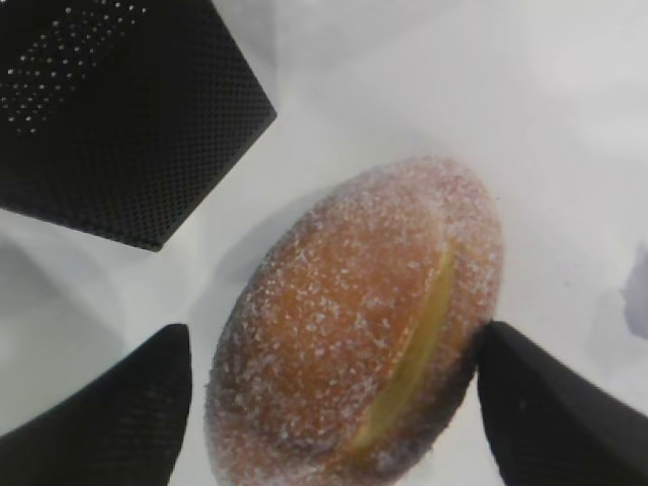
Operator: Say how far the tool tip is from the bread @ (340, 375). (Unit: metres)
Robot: I estimate 0.010 m.
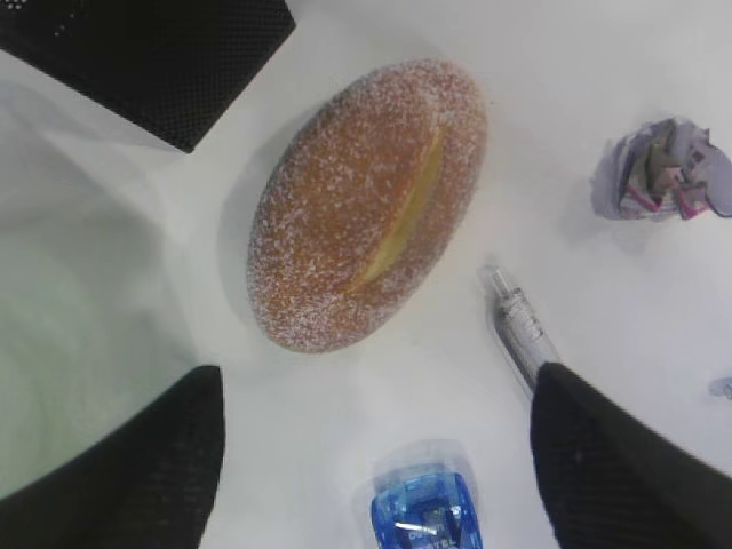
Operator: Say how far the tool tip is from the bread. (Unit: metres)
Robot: I estimate 0.065 m.
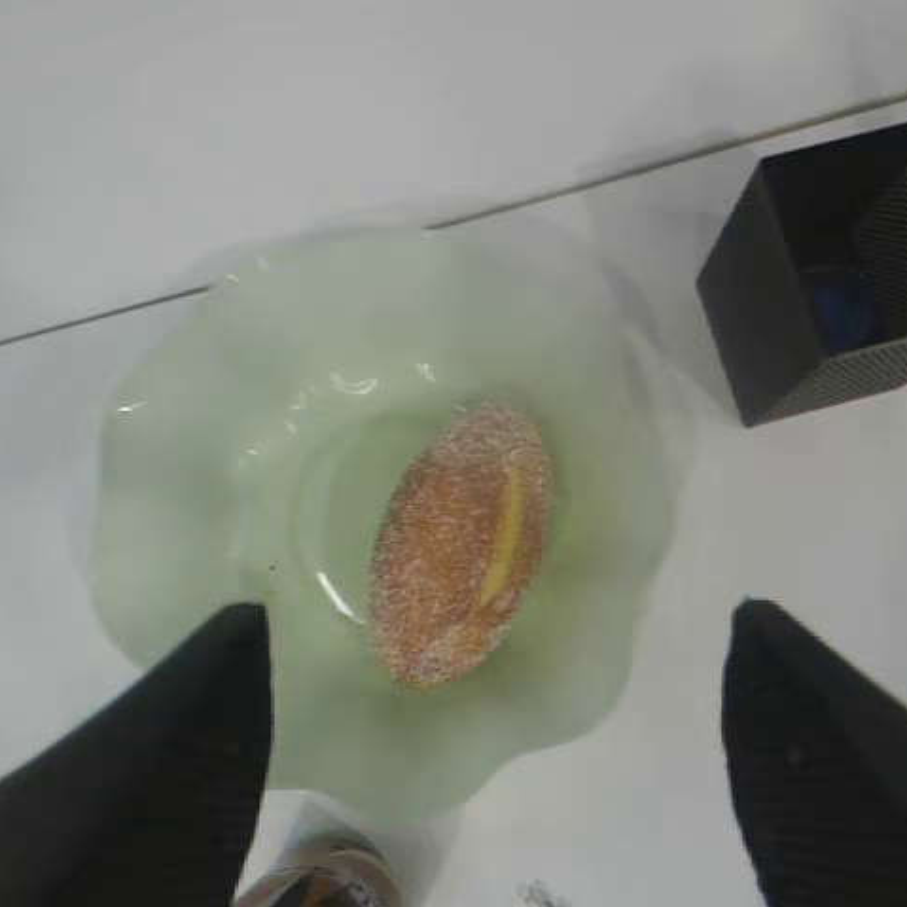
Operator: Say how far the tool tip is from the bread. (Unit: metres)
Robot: I estimate 0.210 m.
